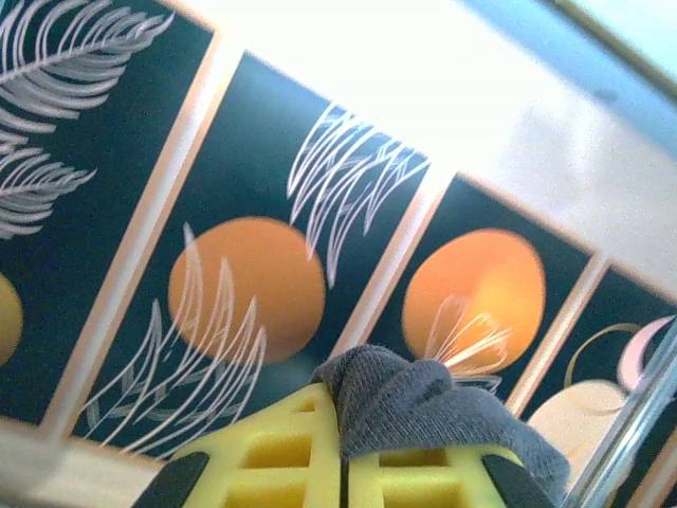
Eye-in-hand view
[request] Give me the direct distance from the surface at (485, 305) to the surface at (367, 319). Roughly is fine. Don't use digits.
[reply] two hundred six millimetres
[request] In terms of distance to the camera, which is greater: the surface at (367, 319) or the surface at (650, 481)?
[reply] the surface at (650, 481)
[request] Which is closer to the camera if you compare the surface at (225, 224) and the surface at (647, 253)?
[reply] the surface at (225, 224)
